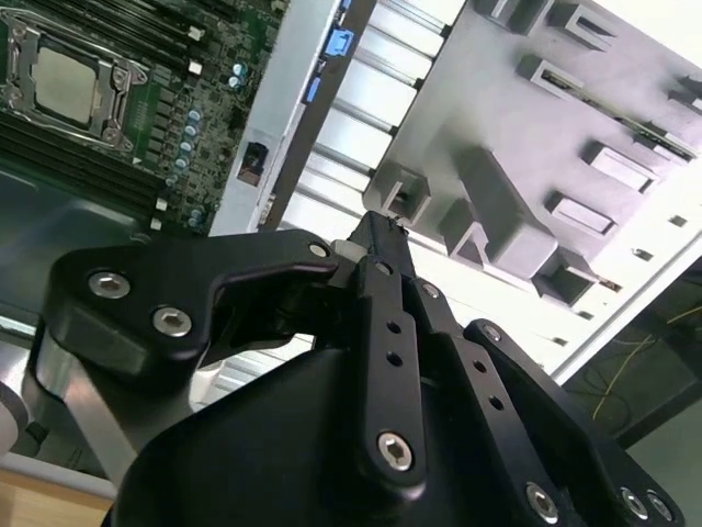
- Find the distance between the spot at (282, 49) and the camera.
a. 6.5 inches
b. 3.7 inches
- a.
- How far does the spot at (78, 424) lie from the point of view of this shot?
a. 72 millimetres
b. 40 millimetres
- a.
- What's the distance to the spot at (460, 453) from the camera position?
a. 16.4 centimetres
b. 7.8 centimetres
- b.
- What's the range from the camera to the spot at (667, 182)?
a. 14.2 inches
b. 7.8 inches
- a.
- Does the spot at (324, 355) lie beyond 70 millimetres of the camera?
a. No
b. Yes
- b.
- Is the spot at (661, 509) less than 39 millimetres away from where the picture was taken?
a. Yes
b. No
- b.
